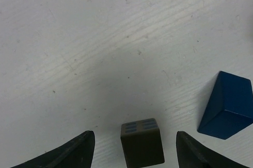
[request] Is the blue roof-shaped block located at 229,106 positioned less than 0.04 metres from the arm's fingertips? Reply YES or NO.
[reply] NO
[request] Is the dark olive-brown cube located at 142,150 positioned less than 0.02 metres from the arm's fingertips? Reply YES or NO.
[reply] YES
